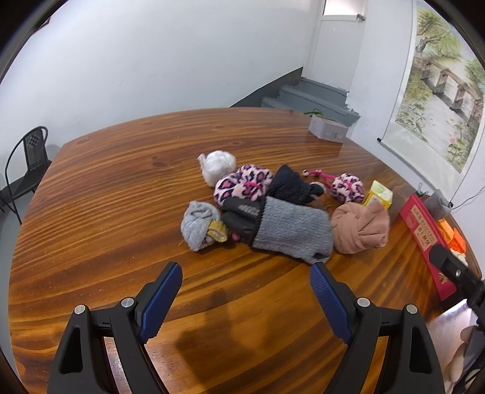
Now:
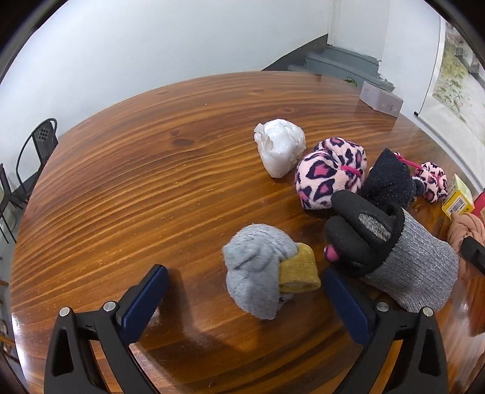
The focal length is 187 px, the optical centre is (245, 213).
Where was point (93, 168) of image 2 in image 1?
[95, 175]
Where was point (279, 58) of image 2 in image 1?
[255, 91]
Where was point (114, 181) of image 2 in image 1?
[112, 185]
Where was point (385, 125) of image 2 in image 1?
[327, 150]
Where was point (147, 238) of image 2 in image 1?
[133, 216]
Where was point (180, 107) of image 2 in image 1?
[159, 138]
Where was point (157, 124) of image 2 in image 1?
[142, 150]
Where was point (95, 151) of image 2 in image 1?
[95, 163]
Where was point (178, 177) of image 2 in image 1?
[154, 185]
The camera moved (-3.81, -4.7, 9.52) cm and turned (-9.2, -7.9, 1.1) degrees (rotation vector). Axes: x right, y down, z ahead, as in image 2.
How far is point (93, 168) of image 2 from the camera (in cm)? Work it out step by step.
In image 1: (95, 175)
Lens distortion: too large to triangulate
Estimated depth: about 18.2 cm
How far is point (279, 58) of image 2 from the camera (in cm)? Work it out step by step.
In image 1: (255, 91)
Lens distortion: too large to triangulate
Estimated depth: about 131.8 cm
